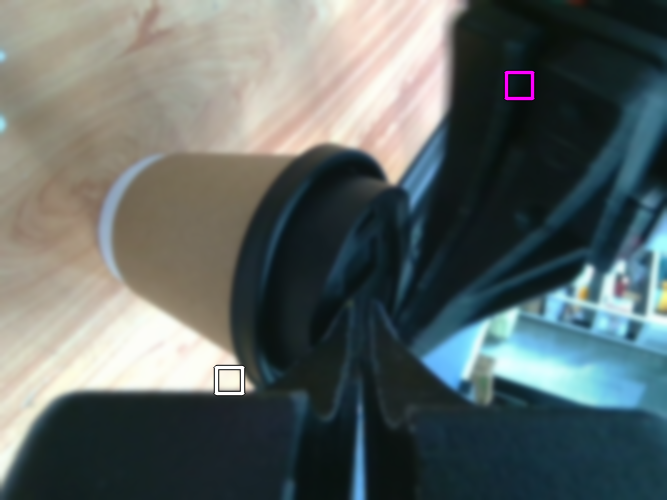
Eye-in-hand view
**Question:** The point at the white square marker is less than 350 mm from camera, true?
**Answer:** Yes

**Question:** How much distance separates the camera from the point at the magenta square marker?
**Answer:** Approx. 112 mm

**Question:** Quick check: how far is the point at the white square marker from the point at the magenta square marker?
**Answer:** Approx. 225 mm

